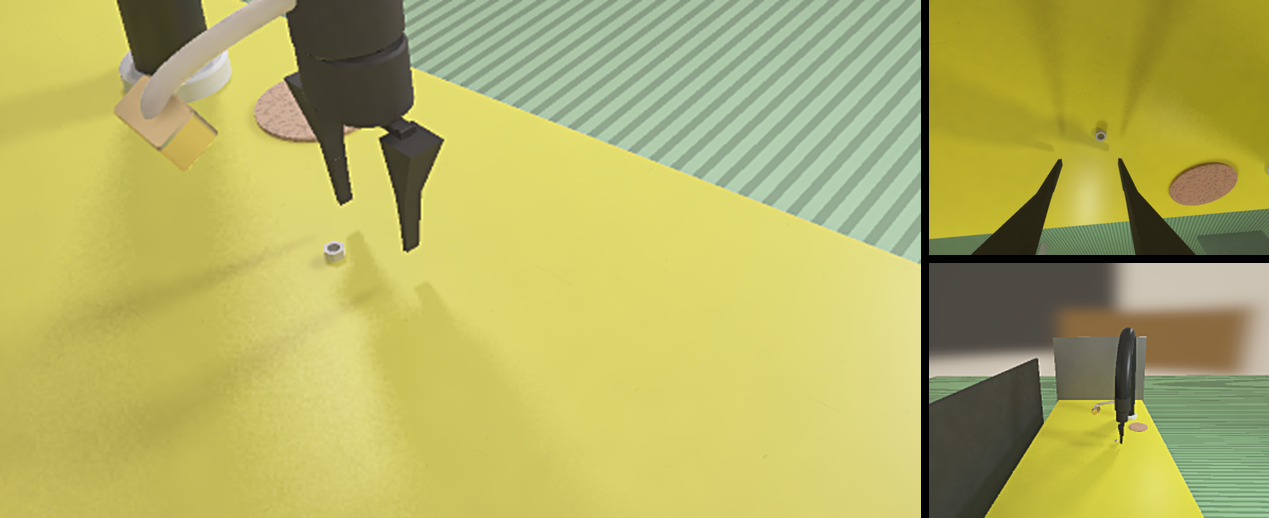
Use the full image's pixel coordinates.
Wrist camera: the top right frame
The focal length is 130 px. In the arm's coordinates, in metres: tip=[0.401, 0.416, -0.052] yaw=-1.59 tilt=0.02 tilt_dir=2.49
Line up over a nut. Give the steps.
Nut: pixel (1100, 137)
Where the gripper would land: (1090, 151)
Offset right in the picture ≈ 0.014 m
Offset up in the picture ≈ 0.024 m
Picture right, in the arm's axes = (cos(yaw), sin(yaw)) = (cos(-1.59), sin(-1.59)) = (-0.019, -1.000)
Picture up, in the arm's axes = (-sin(yaw), cos(yaw)) = (1.000, -0.019)
Move = offset right × picture right + offset up × picture up = 0.014 × (-0.019, -1.000) + 0.024 × (1.000, -0.019) = (0.024, -0.014) m
New position = tip + move = (0.401, 0.416) + (0.024, -0.014) = (0.425, 0.402) m
Length of the move = √(0.024² + (-0.014)²) = 0.028 m
Already lined up (within 0.02 m)? 0.028 ≥ 0.02, so no
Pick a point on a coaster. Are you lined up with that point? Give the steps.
Coaster: pixel (1202, 183)
Where the gripper would land: (1090, 151)
Offset right in the picture ≈ 0.171 m
Offset up in the picture ≈ -0.063 m
Picture right, in the arm's axes = (cos(yaw), sin(yaw)) = (cos(-1.59), sin(-1.59)) = (-0.019, -1.000)
Picture up, in the arm's axes = (-sin(yaw), cos(yaw)) = (1.000, -0.019)
Move = offset right × picture right + offset up × picture up = 0.171 × (-0.019, -1.000) + (-0.063) × (1.000, -0.019) = (-0.066, -0.170) m
New position = tip + move = (0.401, 0.416) + (-0.066, -0.170) = (0.335, 0.246) m
Length of the move = √((-0.066)² + (-0.170)²) = 0.182 m
Lined up (within 0.02 m)? 0.182 ≥ 0.02, so no
